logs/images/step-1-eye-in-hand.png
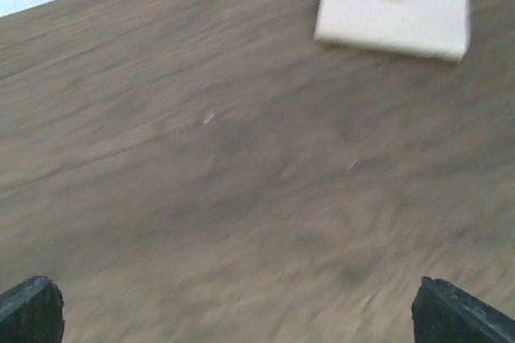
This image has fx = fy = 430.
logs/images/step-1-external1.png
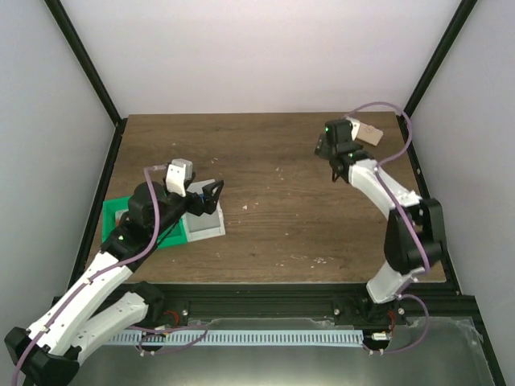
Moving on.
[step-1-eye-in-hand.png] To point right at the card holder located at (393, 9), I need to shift 11.6 centimetres to the right and 3.1 centimetres up.
